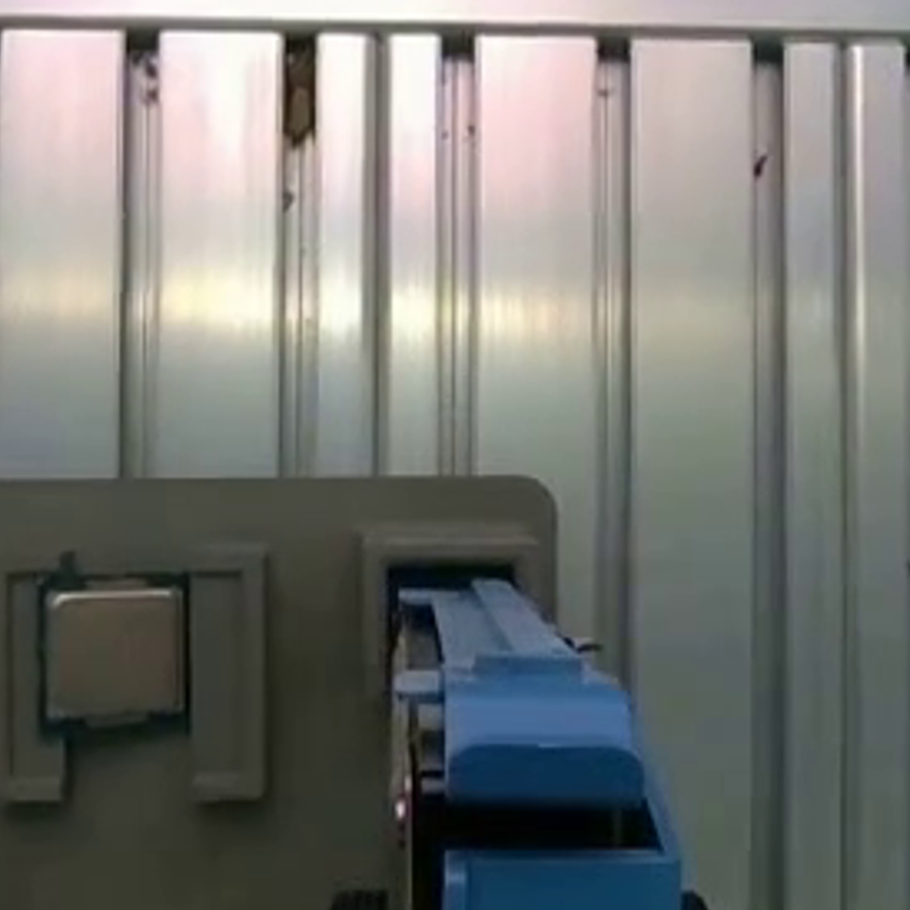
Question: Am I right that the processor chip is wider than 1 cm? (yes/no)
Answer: Yes.

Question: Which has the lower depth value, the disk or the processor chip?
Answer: disk

